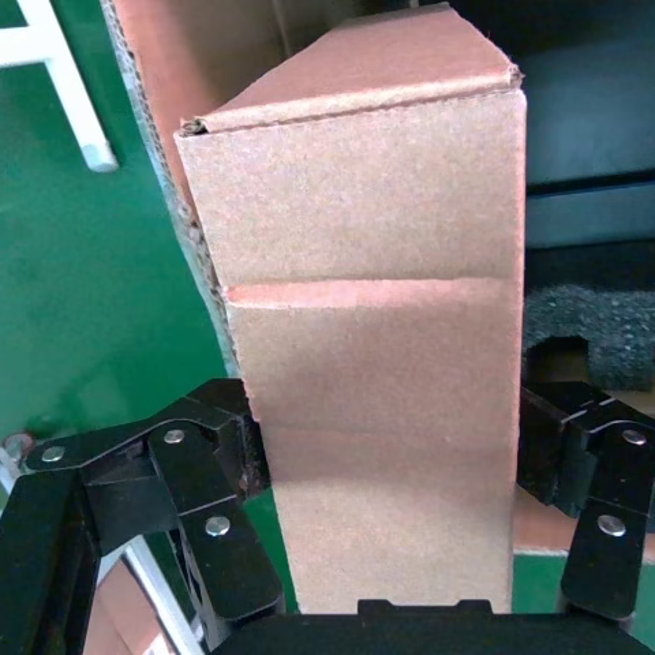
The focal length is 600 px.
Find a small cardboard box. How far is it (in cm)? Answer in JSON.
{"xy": [373, 340], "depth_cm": 11.6}
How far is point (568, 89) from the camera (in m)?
0.416
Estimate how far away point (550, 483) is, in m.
0.136
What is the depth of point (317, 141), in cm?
10.0
